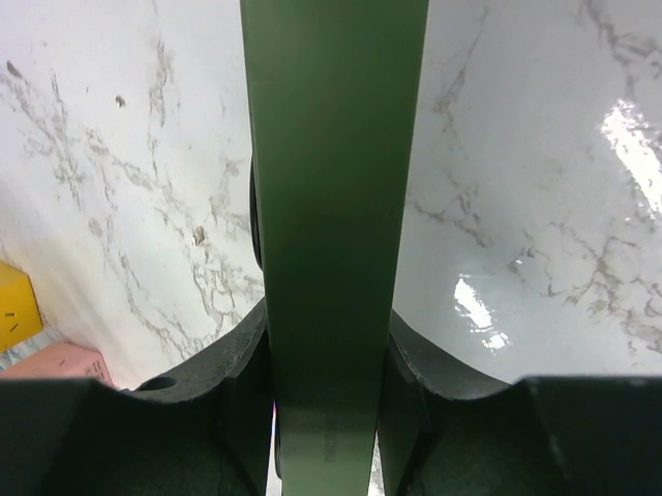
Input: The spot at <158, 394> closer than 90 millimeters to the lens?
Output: Yes.
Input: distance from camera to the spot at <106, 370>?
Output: About 33.9 centimeters.
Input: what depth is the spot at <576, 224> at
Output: About 13.9 centimeters.
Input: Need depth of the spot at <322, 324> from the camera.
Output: About 9.4 centimeters.
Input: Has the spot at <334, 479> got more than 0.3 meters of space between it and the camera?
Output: No.
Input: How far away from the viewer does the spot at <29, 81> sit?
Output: About 24.6 centimeters.
